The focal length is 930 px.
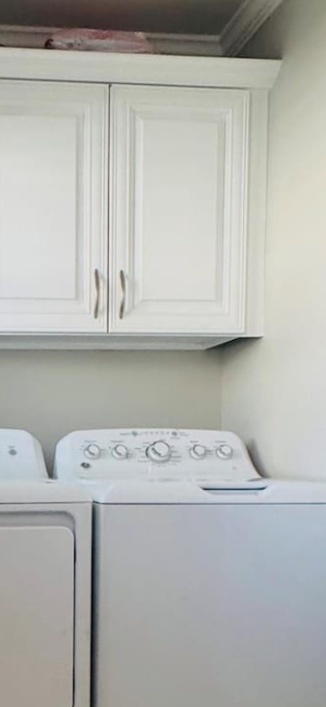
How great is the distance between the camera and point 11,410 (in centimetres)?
293

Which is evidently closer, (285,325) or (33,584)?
(33,584)

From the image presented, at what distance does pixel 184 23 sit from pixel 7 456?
1.48 meters

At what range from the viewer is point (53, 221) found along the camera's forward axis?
263cm

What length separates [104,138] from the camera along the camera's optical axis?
2665 millimetres

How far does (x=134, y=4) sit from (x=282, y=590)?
1781 millimetres

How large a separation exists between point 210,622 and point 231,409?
3.59 ft

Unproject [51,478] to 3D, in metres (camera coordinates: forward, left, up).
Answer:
(2.82, 0.34, -0.38)

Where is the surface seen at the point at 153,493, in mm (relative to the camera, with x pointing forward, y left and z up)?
(2031, 20, -307)

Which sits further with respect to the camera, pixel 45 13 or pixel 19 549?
pixel 45 13

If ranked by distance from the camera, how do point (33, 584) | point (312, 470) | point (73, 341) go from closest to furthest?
point (33, 584) → point (312, 470) → point (73, 341)

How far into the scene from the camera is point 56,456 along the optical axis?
2.68 metres

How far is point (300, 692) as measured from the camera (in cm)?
206

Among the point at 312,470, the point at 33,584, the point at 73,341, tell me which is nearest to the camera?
the point at 33,584

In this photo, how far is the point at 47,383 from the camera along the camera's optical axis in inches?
117

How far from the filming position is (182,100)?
8.90 feet

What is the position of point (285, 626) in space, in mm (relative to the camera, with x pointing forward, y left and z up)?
(2072, -274, -613)

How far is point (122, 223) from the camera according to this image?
2674 mm

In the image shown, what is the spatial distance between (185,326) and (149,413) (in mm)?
460

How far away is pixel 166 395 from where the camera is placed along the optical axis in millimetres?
3086

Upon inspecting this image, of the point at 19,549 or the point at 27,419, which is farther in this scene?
the point at 27,419

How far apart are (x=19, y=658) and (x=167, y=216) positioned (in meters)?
1.32

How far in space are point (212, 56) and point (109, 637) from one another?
1942 mm
